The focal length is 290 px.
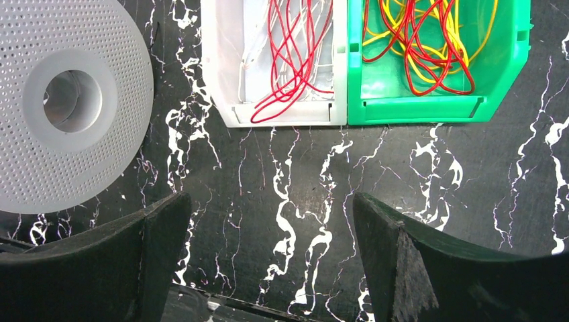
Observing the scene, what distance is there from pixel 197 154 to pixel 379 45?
0.749ft

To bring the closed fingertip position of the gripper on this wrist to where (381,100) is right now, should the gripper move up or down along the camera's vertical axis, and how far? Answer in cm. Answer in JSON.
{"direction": "up", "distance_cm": 7.2}

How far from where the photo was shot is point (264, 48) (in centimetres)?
30.5

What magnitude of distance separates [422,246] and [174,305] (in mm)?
377

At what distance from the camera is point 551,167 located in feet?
0.880

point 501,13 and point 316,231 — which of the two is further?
point 316,231

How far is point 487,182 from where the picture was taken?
281 mm

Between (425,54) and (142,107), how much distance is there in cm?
30.1

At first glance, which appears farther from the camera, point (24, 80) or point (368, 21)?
point (368, 21)

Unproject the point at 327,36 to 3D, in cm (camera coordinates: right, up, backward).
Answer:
(4.2, 12.7, -28.8)

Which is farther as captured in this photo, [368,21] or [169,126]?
[169,126]

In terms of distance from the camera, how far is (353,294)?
0.319m

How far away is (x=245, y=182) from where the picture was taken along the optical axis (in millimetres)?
332

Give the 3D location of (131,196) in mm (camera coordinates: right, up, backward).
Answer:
(-194, -41, -366)

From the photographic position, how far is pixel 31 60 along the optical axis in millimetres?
210

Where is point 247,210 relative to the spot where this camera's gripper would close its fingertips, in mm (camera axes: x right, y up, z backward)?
(-36, -36, -186)

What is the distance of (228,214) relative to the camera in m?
0.340

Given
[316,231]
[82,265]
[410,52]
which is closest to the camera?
[82,265]

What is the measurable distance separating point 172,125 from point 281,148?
135mm

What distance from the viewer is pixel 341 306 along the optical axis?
32.3 centimetres

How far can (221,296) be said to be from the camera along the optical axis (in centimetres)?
35.3

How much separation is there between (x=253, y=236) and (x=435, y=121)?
22.4cm

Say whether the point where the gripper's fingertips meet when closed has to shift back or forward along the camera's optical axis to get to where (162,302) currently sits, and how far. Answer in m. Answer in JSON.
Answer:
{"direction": "back", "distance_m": 0.035}

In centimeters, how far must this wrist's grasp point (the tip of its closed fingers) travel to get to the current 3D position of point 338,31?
14.8

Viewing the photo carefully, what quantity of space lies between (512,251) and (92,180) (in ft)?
1.382

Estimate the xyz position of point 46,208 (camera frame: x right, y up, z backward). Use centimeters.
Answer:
(-20.8, -3.9, -25.1)

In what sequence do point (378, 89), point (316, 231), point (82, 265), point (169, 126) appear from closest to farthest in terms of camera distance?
point (82, 265) < point (378, 89) < point (316, 231) < point (169, 126)
